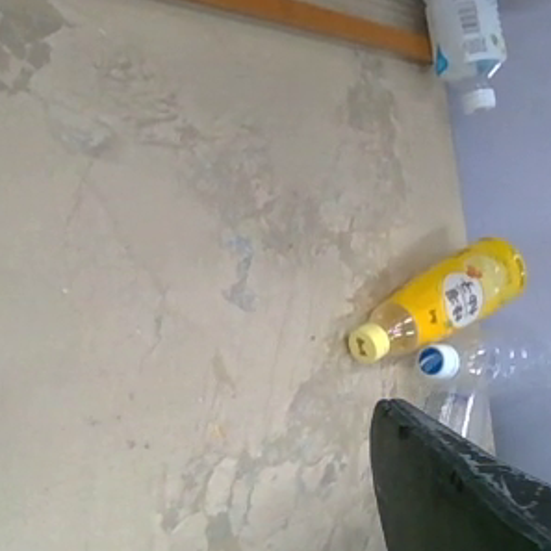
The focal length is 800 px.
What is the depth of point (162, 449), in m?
0.528
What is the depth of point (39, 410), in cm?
46.8
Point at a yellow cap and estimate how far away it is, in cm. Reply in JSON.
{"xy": [364, 340], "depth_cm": 65.4}
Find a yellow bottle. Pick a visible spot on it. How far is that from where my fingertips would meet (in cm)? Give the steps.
Where the fingertips would meet: pixel (153, 412), depth ~ 14.8 cm
Yellow bottle: pixel (474, 282), depth ~ 70.5 cm
Forward = object depth - fingertip depth = 70.5 - 14.8 = 55.7 cm
Right of the fingertips ~ 25.6 cm
Down from the fingertips ~ -2.4 cm
Straight-line distance = sqrt(forward**2 + right**2 + down**2) = sqrt(55.7**2 + 25.6**2 + (-2.4)**2) = 61.3 cm
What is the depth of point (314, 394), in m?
0.640
